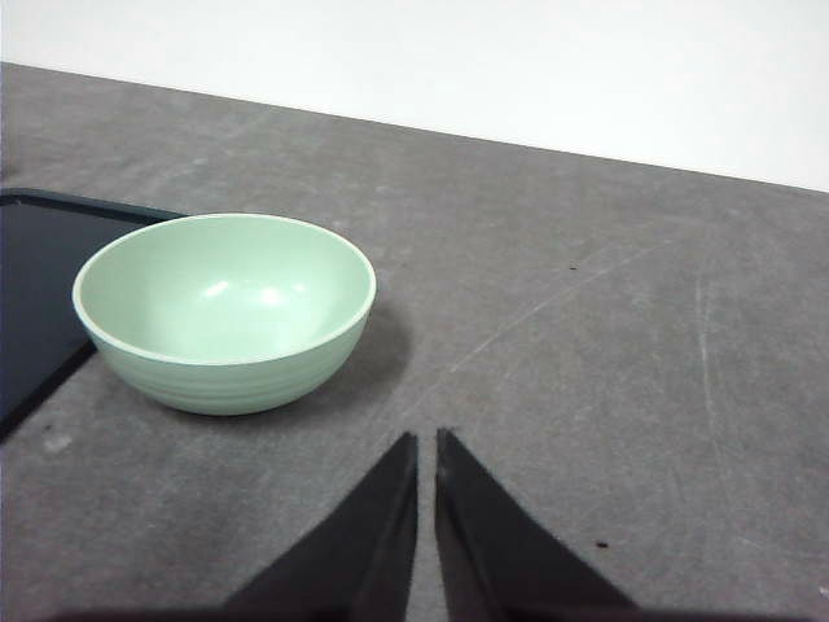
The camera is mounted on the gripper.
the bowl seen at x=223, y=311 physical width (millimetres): 122
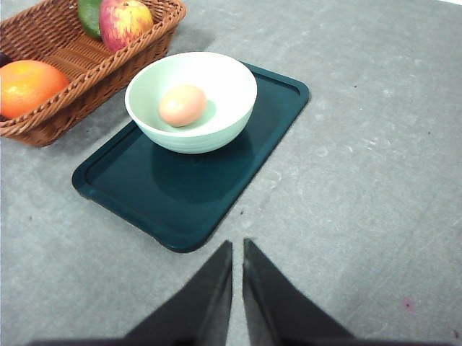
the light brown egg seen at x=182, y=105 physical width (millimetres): 56
